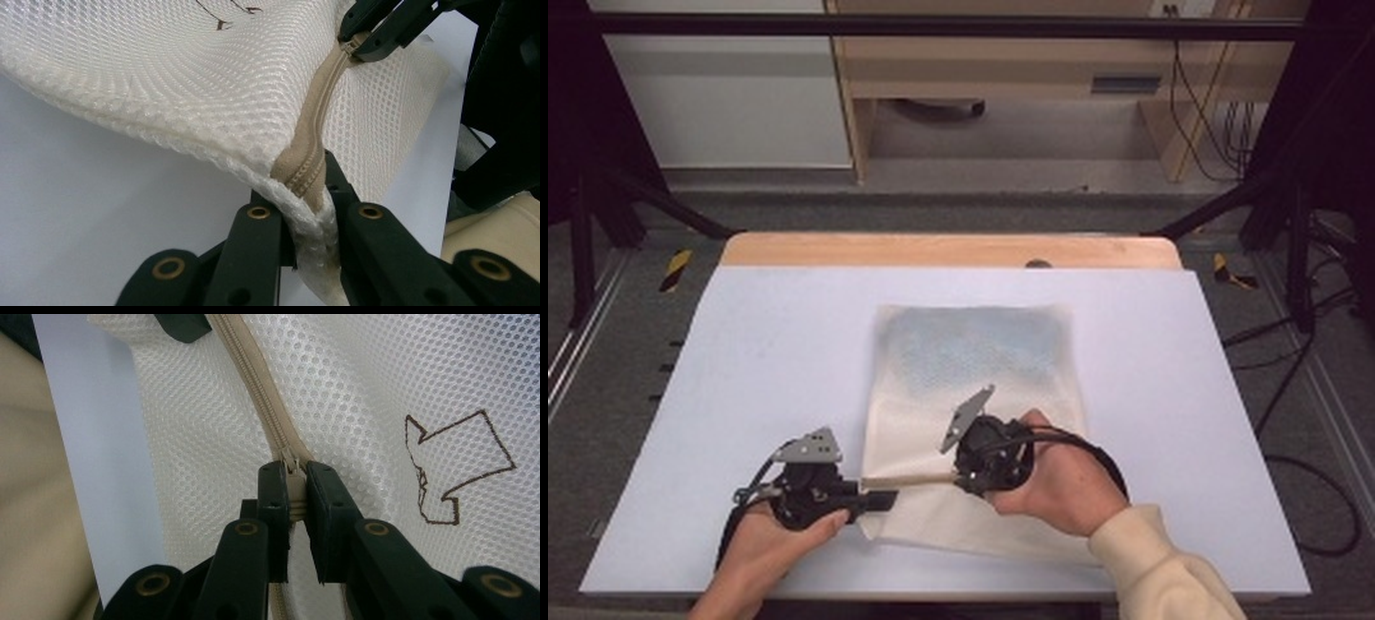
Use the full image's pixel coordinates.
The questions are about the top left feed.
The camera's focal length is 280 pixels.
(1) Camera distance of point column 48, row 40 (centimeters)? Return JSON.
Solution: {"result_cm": 10.6}
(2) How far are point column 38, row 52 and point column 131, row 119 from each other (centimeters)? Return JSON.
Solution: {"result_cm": 5.3}
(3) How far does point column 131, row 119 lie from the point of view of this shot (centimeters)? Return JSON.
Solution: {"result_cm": 8.3}
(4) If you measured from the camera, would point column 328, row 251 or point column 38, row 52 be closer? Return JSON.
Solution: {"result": "point column 328, row 251"}
